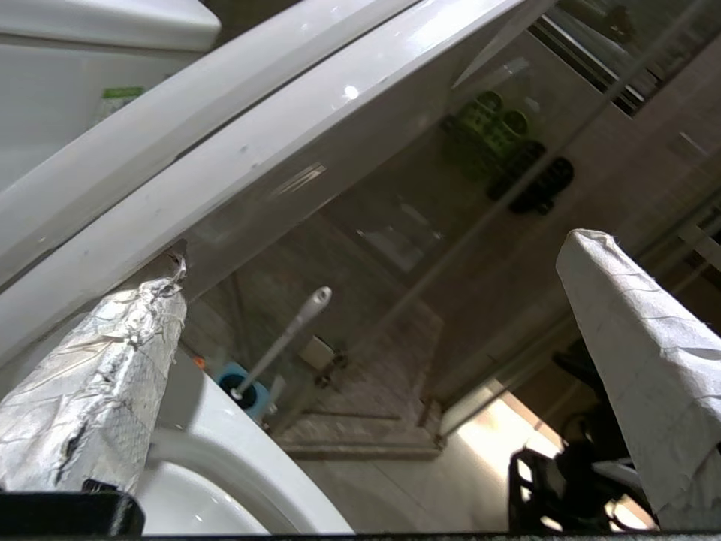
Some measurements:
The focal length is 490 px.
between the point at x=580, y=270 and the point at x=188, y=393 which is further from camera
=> the point at x=188, y=393
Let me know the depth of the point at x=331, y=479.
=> 109.6 cm
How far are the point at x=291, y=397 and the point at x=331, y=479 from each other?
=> 29.1 cm
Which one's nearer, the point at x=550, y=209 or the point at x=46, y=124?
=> the point at x=46, y=124
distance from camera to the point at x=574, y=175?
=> 160.2 cm
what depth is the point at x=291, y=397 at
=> 93.0 cm
